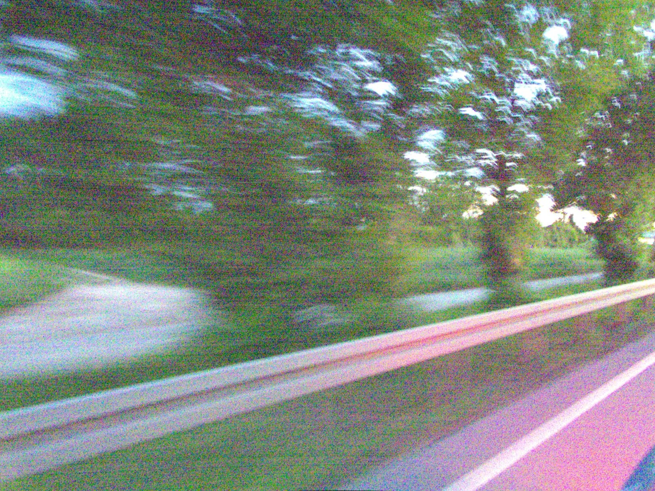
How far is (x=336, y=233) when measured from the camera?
714 centimetres

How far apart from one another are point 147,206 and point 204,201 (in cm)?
66

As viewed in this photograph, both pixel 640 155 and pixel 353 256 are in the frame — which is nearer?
pixel 353 256

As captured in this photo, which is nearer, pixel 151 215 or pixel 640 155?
pixel 151 215

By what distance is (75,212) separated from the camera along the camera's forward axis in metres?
5.10

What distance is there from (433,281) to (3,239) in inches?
1234

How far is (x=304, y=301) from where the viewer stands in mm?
6648

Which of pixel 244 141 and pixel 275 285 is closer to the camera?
pixel 244 141

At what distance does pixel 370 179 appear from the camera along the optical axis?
24.7 ft

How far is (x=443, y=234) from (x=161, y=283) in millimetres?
44384

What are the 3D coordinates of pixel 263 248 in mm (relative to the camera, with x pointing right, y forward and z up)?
(-940, 5983, -48)

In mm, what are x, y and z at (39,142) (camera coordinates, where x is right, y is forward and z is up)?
(-3007, 4365, 1042)

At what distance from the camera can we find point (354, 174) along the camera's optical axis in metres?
8.65

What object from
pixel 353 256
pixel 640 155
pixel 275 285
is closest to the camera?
pixel 275 285

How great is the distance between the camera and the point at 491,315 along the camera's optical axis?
10.7 metres

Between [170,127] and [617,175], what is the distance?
15.3m

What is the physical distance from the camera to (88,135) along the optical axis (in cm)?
460

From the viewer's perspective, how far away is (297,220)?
667 cm

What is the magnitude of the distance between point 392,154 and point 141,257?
15.4 feet

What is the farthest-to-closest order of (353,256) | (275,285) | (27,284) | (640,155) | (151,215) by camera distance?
1. (640,155)
2. (27,284)
3. (353,256)
4. (275,285)
5. (151,215)

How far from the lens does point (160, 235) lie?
205 inches

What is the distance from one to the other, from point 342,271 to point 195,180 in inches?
101

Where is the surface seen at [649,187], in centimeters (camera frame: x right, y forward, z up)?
(1243, 1519, 214)
